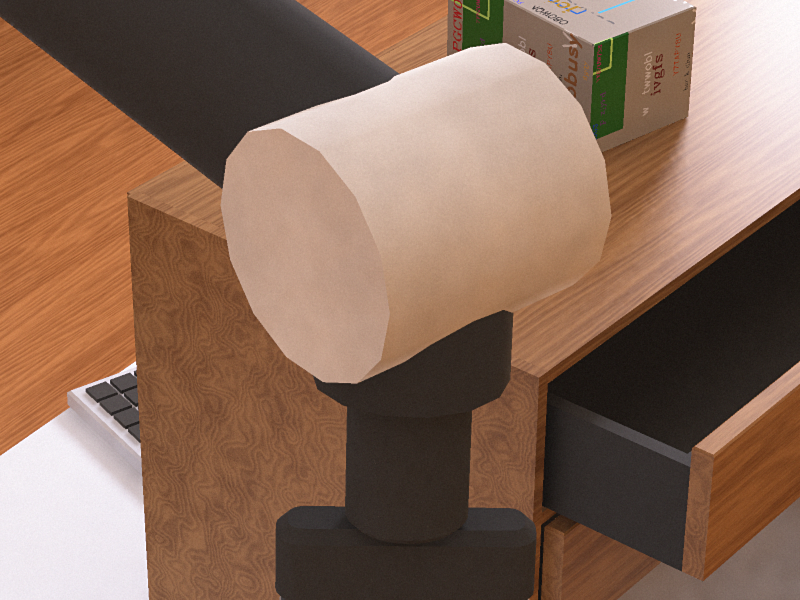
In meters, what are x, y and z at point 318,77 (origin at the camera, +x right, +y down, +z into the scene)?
(-0.031, -0.086, 1.022)

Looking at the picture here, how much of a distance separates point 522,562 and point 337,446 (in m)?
0.303

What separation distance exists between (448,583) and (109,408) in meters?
0.752

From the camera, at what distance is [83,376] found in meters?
2.945

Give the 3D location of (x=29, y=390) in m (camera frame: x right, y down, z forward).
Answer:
(-0.408, 0.100, 2.921)

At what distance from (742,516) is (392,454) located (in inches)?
10.93

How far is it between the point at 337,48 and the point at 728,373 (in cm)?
43.3

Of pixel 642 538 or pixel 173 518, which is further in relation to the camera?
pixel 173 518

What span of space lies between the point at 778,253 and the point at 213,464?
34.1cm

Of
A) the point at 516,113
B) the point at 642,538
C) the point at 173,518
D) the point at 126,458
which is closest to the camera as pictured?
the point at 516,113

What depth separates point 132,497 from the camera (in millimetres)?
1737

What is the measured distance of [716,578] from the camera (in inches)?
59.80

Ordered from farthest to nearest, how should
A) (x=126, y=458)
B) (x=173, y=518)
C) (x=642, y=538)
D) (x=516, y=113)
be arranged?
(x=126, y=458)
(x=173, y=518)
(x=642, y=538)
(x=516, y=113)

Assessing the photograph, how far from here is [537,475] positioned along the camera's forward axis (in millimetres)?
1279

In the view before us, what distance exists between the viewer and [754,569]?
1526mm

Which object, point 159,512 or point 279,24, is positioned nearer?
point 279,24

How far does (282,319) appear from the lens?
1023 millimetres

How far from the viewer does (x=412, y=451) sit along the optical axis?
40.92 inches

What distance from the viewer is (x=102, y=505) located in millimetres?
1729

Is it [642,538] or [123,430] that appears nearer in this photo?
[642,538]

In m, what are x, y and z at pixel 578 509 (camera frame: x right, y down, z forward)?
(0.087, 0.102, 1.287)

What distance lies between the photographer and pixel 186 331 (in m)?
1.403

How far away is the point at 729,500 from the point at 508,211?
304mm
